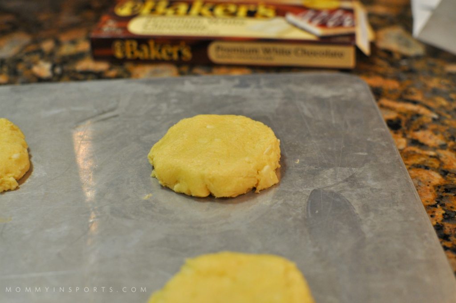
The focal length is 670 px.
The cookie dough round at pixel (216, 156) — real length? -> It measures roughly 69 millimetres.
